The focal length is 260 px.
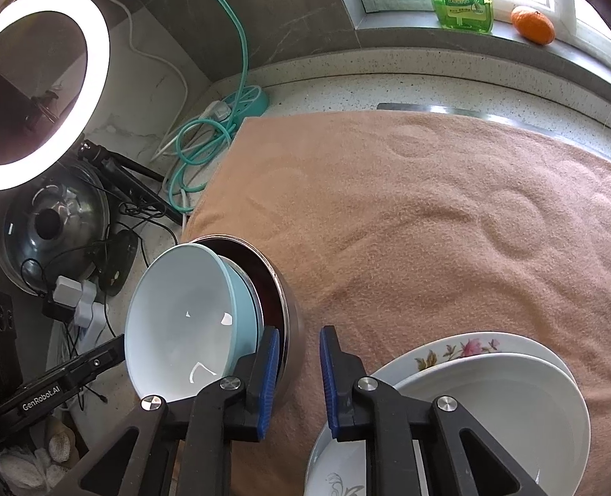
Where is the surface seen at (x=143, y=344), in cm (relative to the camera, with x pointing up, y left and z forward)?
(-6.8, 11.7, 15.3)

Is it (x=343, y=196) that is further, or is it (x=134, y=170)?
(x=134, y=170)

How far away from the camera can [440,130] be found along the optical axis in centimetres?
22.8

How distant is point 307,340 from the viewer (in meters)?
0.192

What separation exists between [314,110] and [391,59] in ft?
0.524

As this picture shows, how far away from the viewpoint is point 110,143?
34.4 centimetres

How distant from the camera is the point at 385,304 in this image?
0.598 ft

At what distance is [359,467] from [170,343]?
15.2 cm

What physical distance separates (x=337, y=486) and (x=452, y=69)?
0.506 metres

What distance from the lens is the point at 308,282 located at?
0.696ft

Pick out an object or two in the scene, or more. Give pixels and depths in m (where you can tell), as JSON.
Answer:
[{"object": "steel bowl", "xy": [292, 310]}, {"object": "teal power strip", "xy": [251, 99], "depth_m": 0.408}, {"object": "white plate", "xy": [486, 415], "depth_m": 0.110}, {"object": "floral plate", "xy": [466, 348], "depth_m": 0.126}, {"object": "ring light", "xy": [30, 91]}, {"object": "towel", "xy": [424, 225], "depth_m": 0.194}]

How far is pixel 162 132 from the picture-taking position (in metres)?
0.435

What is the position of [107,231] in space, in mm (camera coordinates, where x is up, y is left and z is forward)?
(44, 432, 452)

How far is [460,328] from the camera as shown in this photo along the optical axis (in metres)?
0.154

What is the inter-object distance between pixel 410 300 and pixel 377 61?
1.261 ft

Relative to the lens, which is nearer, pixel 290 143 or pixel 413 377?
pixel 413 377

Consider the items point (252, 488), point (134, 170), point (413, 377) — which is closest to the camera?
point (413, 377)

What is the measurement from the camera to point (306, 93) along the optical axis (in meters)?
0.401
